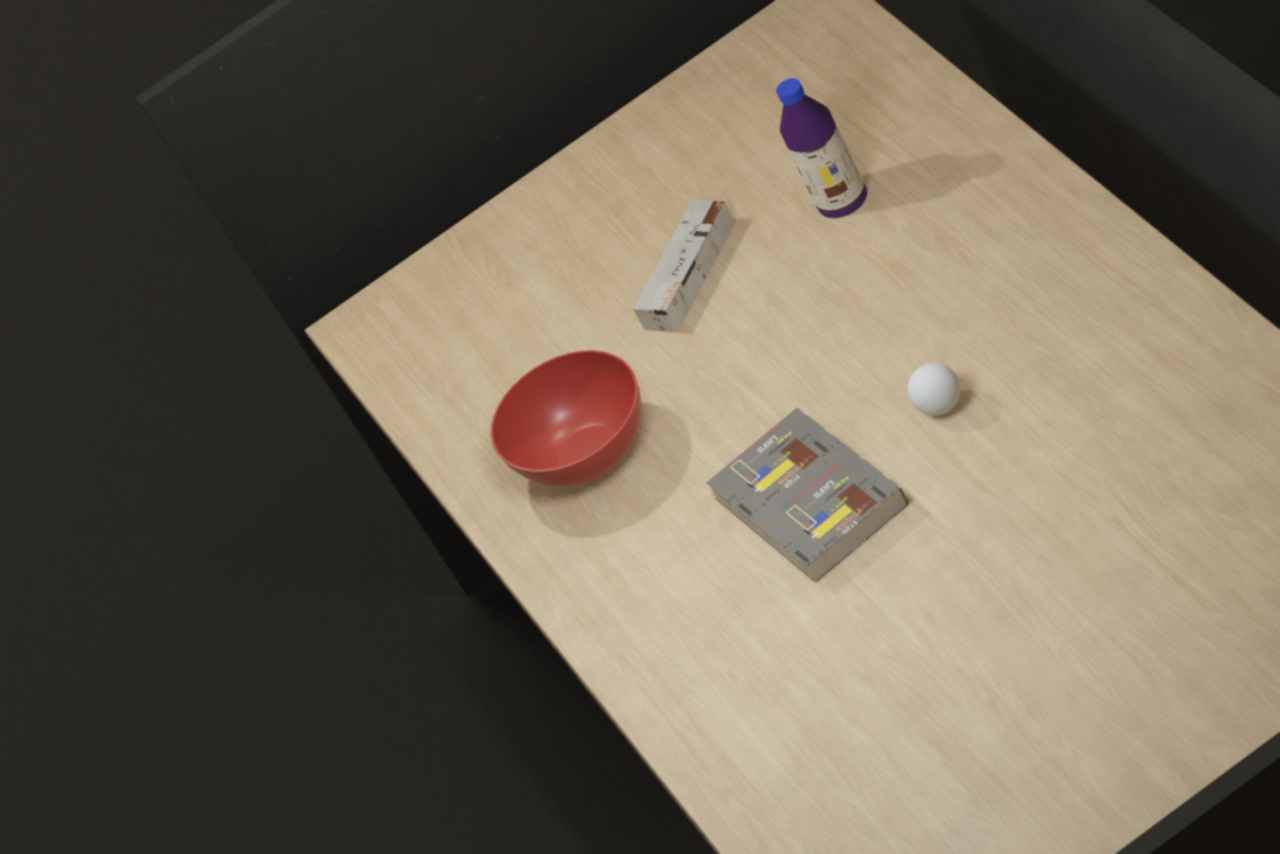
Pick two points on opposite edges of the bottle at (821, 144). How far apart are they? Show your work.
Actual span ≈ 6.2 cm
Endpoints: (793, 159), (841, 135)
Span in pixels = √((841 − 793)² + (159 − 135)²) = 54 px
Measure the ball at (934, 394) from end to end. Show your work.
Actual span ≈ 5.5 cm
Endpoints: (934, 363), (934, 414)
Span in pixels = 414 − 363 = 51 px
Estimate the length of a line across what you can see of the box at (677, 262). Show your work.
Actual span ≈ 5.9 cm
Endpoints: (662, 254), (706, 277)
Span in pixels = √((706 − 662)² + (277 − 254)²) = 50 px
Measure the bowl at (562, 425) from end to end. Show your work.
Actual span ≈ 17.5 cm
Endpoints: (513, 470), (628, 366)
Span in pixels = √((628 − 513)² + (470 − 366)²) = 155 px
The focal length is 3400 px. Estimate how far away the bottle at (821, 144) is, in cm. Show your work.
Distance from the camera = focal length × actual span / span in pixels = 3400 × 6.2 / 54 = 390.4 cm
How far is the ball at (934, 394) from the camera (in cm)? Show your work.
Distance from the camera = focal length × actual span / span in pixels = 3400 × 5.5 / 51 = 366.7 cm
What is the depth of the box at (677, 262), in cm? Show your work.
Distance from the camera = focal length × actual span / span in pixels = 3400 × 5.9 / 50 = 401.2 cm
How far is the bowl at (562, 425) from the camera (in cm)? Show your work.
Distance from the camera = focal length × actual span / span in pixels = 3400 × 17.5 / 155 = 383.9 cm
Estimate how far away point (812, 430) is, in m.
3.712
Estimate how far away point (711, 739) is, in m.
3.511
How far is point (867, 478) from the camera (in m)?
3.632
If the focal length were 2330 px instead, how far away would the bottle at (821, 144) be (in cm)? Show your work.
Distance from the camera = focal length × actual span / span in pixels = 2330 × 6.2 / 54 = 267.5 cm
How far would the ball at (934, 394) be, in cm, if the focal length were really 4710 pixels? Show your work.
Distance from the camera = focal length × actual span / span in pixels = 4710 × 5.5 / 51 = 507.9 cm
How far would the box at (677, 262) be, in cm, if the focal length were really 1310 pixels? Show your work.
Distance from the camera = focal length × actual span / span in pixels = 1310 × 5.9 / 50 = 154.6 cm
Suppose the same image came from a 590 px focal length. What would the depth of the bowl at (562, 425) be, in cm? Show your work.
Distance from the camera = focal length × actual span / span in pixels = 590 × 17.5 / 155 = 66.6 cm
